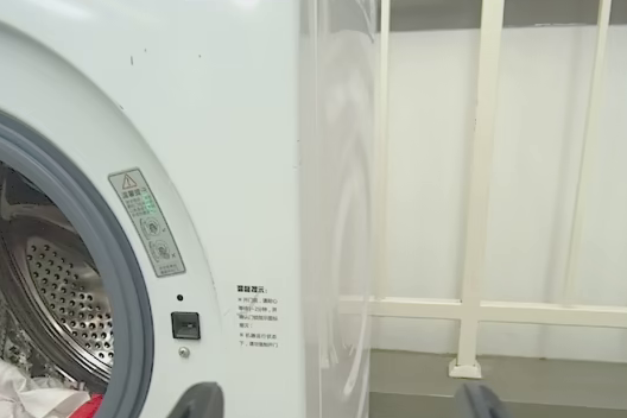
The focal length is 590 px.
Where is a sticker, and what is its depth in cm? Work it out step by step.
Position in the image: (127, 183)
Edge pixels: (123, 171), (174, 274)
Size in the image = √((174 − 123)² + (274 − 171)²) = 115 px
Physical size ≈ 8.1 cm
Distance = focal length × physical size ÷ size in the image = 590 × 8.1 ÷ 115 = 41.6 cm
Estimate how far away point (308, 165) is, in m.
0.391
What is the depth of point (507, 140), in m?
1.163
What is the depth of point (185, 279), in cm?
42.9
